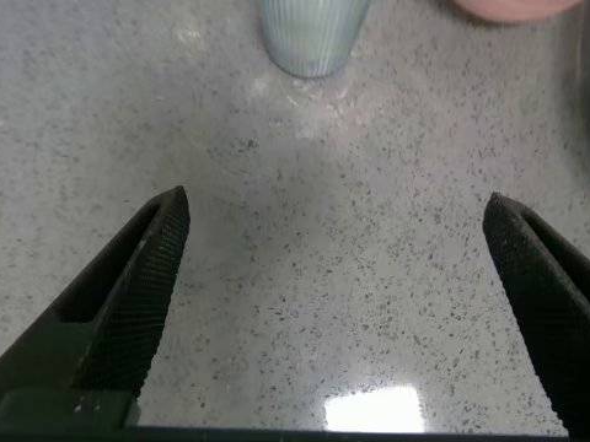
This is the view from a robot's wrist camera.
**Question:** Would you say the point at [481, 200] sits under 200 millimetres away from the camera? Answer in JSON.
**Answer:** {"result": false}

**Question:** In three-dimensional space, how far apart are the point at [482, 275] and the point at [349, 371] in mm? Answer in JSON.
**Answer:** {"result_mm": 120}

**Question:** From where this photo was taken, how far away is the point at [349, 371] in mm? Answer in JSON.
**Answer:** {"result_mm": 278}

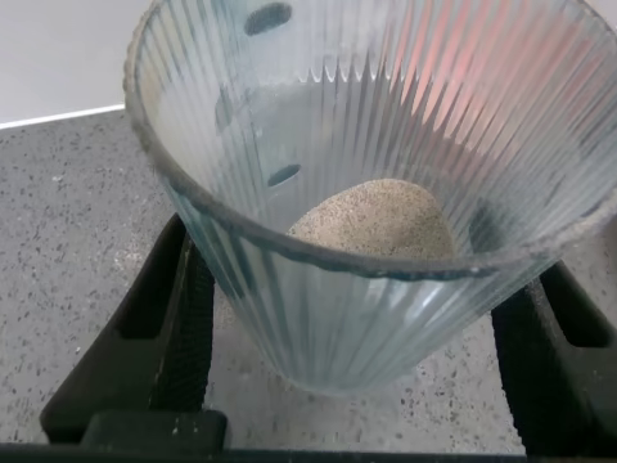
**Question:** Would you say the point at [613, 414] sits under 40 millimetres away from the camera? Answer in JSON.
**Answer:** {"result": false}

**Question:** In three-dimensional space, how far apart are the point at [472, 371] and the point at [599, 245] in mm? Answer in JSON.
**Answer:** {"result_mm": 125}

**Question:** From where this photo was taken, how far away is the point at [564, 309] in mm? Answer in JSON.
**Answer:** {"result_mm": 85}

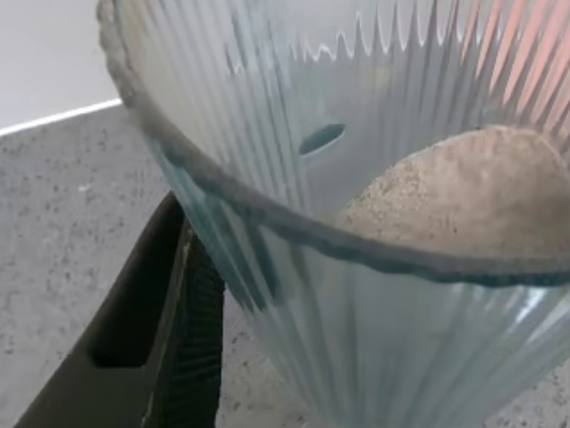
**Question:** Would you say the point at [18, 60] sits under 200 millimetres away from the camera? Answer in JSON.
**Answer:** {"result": false}

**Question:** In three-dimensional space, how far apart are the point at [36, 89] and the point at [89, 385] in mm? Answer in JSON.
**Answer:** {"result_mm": 340}

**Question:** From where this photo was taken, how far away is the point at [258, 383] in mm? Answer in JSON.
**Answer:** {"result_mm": 276}

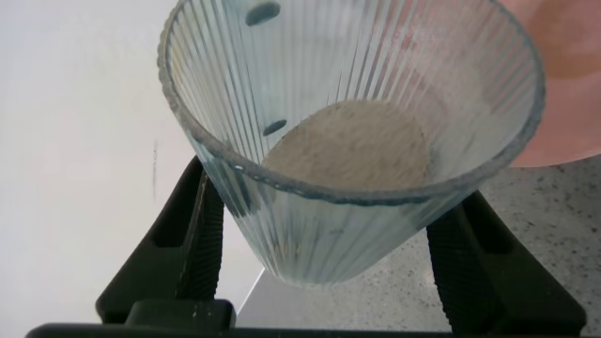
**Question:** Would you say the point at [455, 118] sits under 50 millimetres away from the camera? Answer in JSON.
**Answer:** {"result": false}

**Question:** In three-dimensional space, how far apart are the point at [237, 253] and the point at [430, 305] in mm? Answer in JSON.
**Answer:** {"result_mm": 395}

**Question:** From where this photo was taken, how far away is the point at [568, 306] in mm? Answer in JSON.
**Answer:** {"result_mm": 65}

